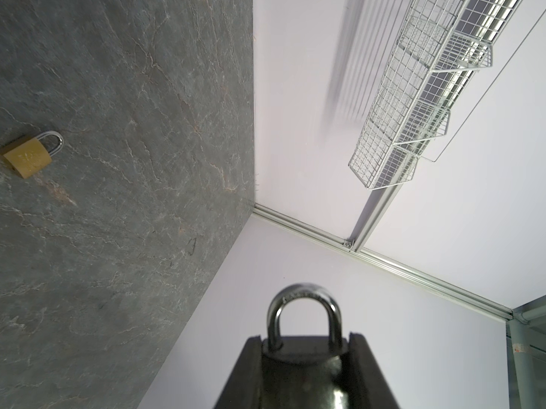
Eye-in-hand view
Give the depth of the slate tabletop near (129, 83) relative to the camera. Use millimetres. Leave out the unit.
294
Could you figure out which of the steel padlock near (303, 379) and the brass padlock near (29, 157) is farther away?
brass padlock
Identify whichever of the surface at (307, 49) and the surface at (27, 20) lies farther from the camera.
surface at (307, 49)
